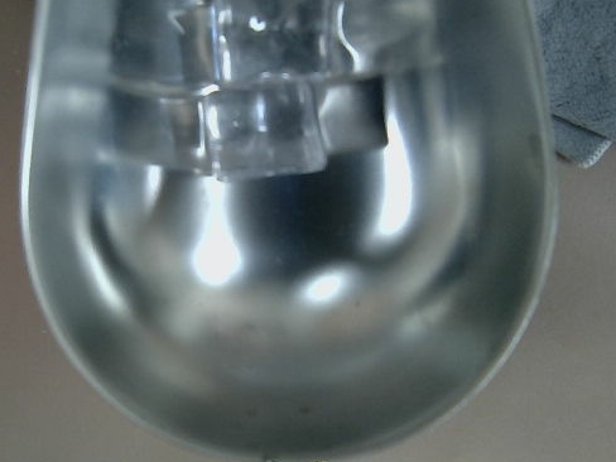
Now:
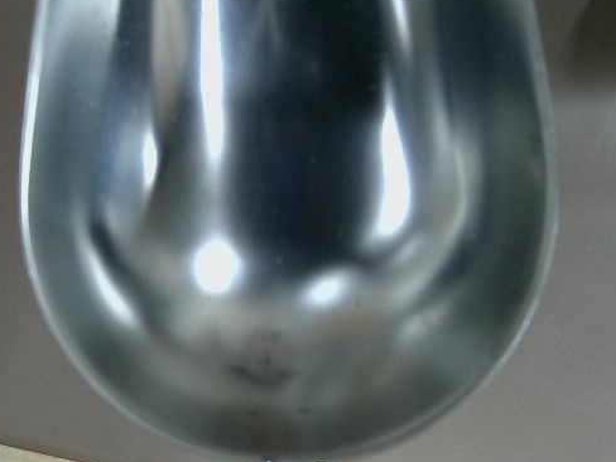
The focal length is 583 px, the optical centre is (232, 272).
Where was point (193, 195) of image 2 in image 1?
moved
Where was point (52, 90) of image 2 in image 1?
moved
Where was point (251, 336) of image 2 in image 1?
moved
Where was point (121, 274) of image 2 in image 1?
moved
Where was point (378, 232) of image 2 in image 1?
moved
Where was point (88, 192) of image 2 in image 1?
moved
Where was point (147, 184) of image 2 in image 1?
moved
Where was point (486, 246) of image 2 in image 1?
on the gripper
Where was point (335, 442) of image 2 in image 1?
on the gripper
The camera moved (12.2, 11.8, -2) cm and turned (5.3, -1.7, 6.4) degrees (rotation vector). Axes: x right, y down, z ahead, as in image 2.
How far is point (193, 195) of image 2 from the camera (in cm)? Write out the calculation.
Match in image 1: it moved, so can't triangulate
Depth by eye ≈ 9.4 cm
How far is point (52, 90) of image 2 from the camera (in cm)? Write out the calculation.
Match in image 1: it moved, so can't triangulate
Depth by eye ≈ 10.4 cm
